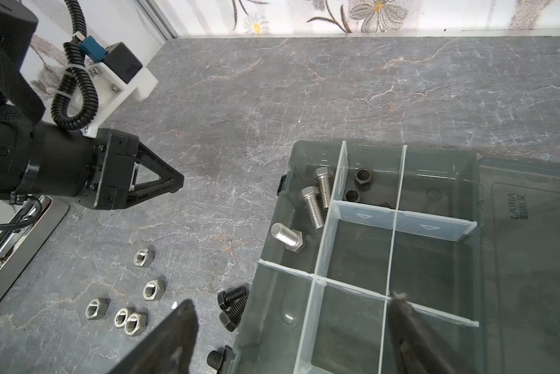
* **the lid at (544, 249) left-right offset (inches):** 9.4 right
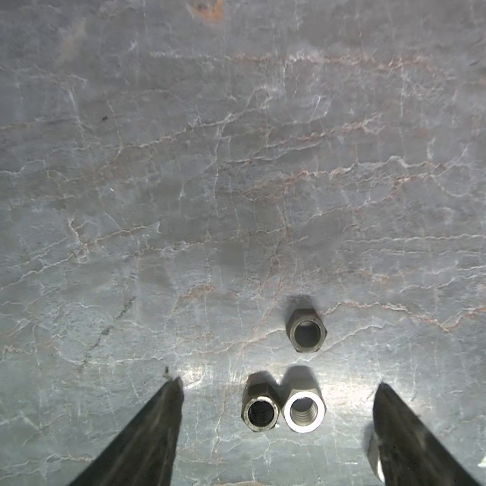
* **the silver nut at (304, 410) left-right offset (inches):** 0.7 right
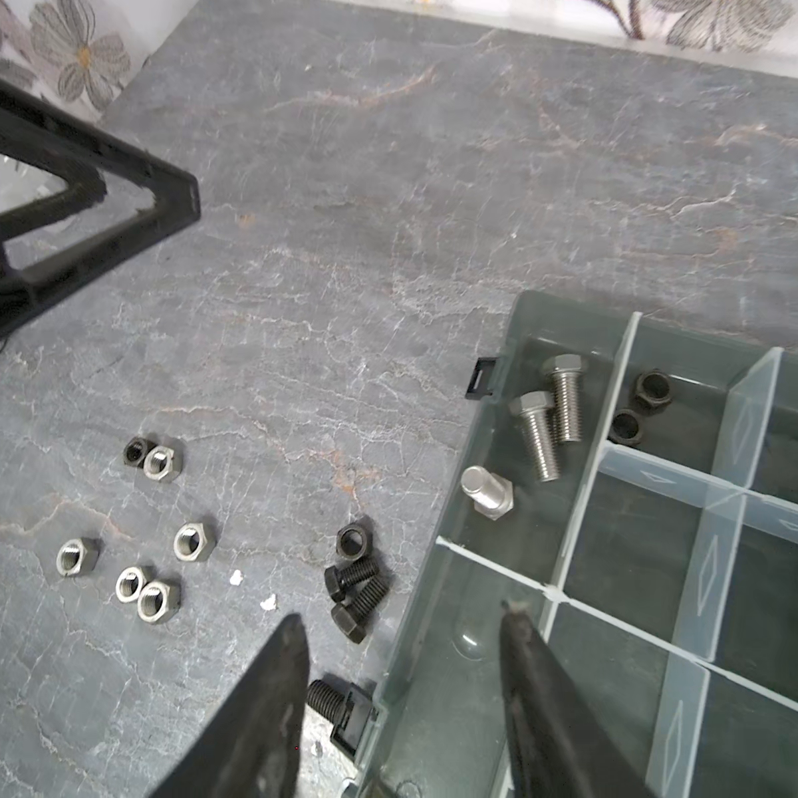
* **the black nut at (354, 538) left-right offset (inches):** 1.1 left
